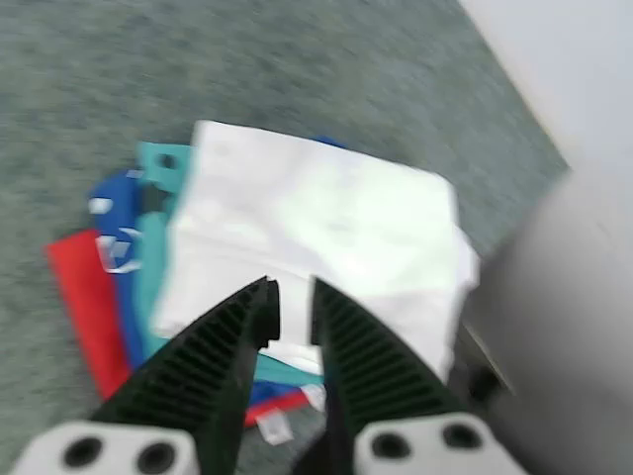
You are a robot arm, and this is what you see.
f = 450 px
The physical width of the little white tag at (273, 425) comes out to 0.7 in.
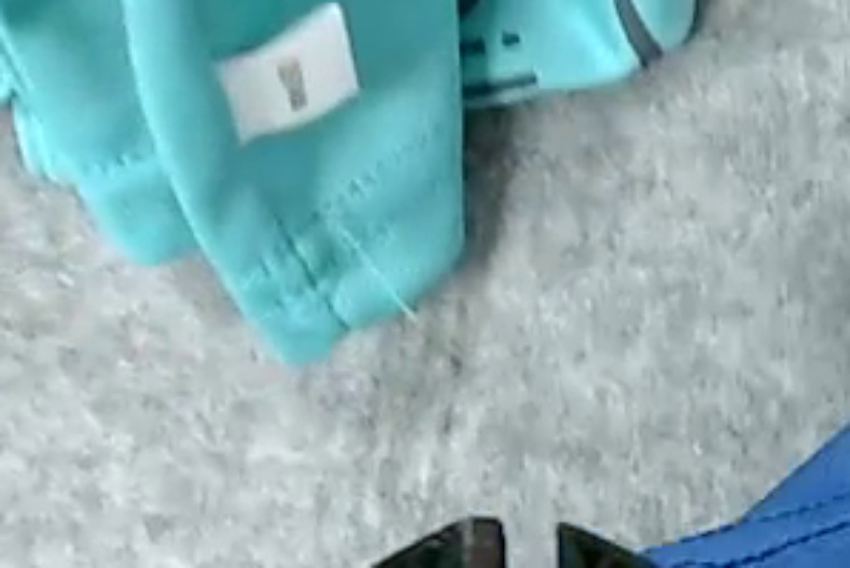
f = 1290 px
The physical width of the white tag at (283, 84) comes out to 0.7 in.
